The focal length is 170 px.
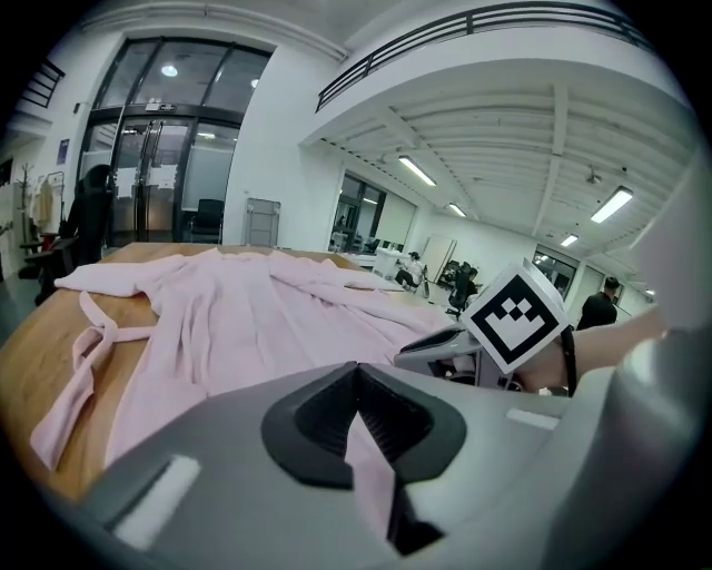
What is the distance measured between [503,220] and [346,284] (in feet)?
20.669

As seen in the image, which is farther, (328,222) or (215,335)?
(328,222)

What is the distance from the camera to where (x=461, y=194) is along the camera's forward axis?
136.05 inches

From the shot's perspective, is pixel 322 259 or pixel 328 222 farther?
pixel 328 222

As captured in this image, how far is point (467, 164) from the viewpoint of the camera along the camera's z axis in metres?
2.281

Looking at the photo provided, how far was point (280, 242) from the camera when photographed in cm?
343.6

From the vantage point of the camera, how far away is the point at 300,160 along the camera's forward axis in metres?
2.979

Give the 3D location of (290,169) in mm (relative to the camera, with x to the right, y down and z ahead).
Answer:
(-1294, -2303, 2952)

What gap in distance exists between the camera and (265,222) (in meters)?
3.010

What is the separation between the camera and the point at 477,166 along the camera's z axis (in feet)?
7.236

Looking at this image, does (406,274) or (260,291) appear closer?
(260,291)

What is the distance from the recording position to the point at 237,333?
0.193 metres

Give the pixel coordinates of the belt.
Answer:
(83,366)

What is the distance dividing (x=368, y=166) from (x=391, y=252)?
7.832ft

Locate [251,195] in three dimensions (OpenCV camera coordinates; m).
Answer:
(-1.963, -1.667, 2.732)

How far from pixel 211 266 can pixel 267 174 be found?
11.192ft

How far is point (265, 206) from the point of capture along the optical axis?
2919 mm

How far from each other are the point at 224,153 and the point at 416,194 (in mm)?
5615
